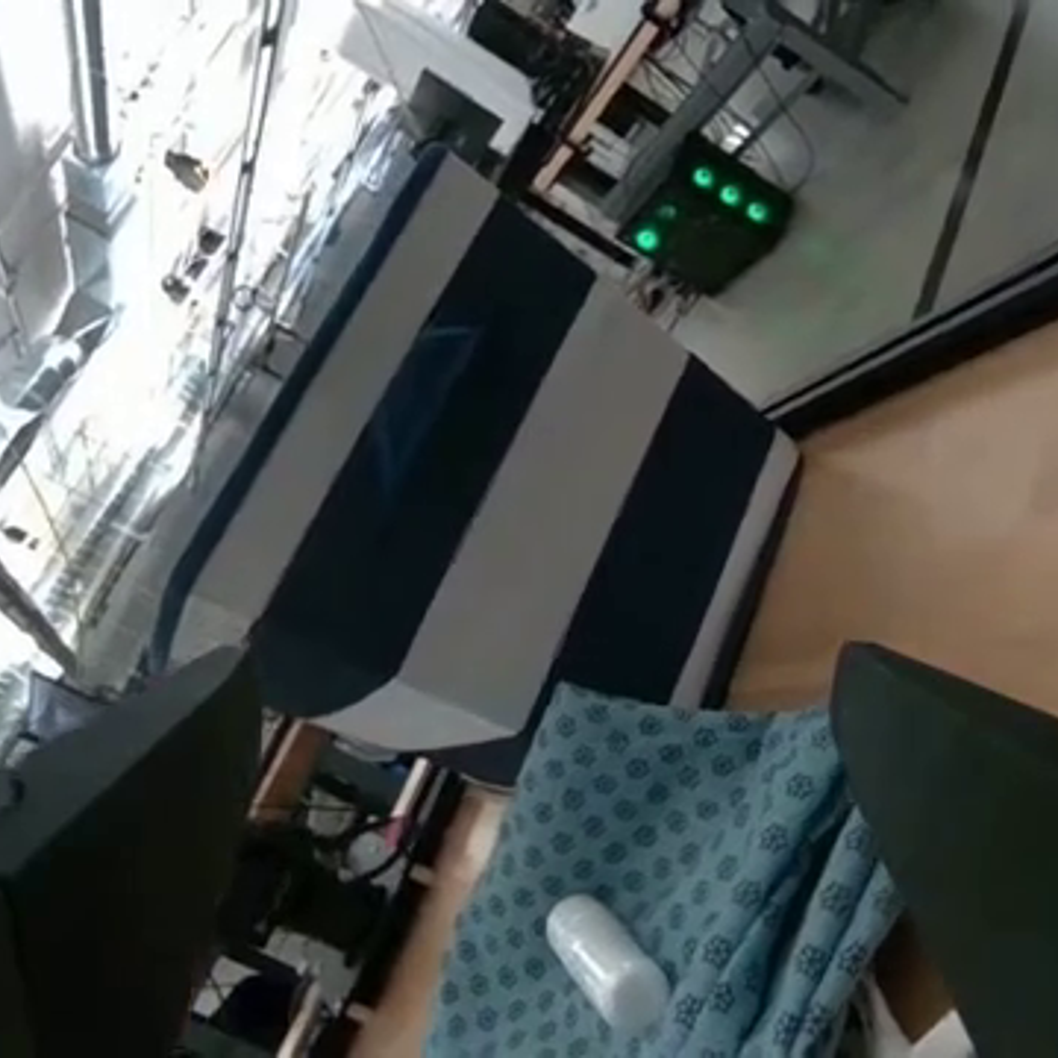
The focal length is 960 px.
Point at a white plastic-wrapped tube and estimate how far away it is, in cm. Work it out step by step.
Position in the image: (621, 980)
Opposite edges: (579, 984), (633, 939)
Size in the image = √((633 - 579)² + (984 - 939)²) = 70 px
True size ≈ 2.5 cm
Depth = focal length × true size / size in the image = 960 × 2.5 / 70 = 34.3 cm
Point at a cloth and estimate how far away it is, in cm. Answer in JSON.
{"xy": [680, 818], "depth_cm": 39.5}
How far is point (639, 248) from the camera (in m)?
3.60
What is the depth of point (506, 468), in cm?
45.1
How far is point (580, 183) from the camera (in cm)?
372.8
